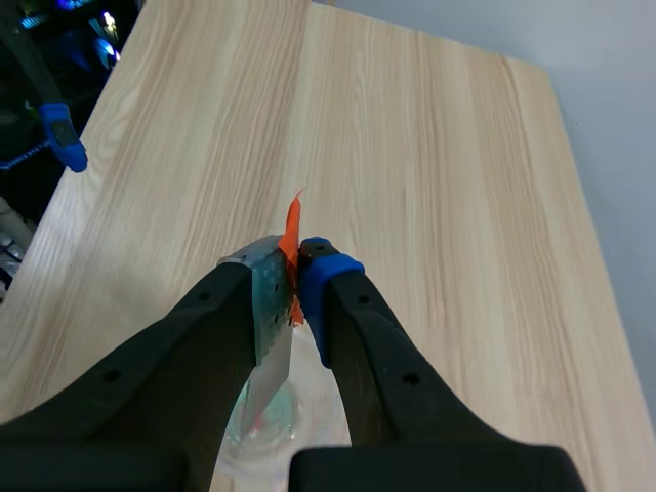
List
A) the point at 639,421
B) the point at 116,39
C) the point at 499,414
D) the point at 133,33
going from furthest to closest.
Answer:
the point at 116,39, the point at 133,33, the point at 639,421, the point at 499,414

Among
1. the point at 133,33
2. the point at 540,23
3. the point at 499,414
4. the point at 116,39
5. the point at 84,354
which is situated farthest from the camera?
the point at 116,39

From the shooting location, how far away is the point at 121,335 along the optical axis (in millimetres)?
324

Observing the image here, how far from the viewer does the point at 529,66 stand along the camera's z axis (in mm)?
643

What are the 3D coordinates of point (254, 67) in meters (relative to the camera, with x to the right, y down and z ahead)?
(-0.099, -0.221, 0.499)

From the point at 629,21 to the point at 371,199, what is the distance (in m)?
0.459

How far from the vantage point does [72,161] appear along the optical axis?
0.627 ft

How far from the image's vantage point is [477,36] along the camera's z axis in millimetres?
682

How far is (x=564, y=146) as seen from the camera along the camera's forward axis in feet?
1.859

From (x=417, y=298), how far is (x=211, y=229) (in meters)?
0.214

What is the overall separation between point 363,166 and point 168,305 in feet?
0.844

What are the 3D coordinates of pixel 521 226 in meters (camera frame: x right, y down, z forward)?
(0.224, -0.021, 0.478)

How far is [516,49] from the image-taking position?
0.657 meters

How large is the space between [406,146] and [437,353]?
252 millimetres

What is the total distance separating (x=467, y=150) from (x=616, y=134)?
0.313 meters

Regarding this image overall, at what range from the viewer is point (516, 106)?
0.583 meters

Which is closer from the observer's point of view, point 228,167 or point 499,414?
point 499,414

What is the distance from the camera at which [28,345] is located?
1.004 ft

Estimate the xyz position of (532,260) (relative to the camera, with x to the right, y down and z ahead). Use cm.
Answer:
(22.8, 2.0, 45.8)

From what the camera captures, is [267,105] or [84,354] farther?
[267,105]

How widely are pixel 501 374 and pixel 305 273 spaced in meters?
0.339

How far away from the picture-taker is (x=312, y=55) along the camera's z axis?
532mm

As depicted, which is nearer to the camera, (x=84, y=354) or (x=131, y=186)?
(x=84, y=354)
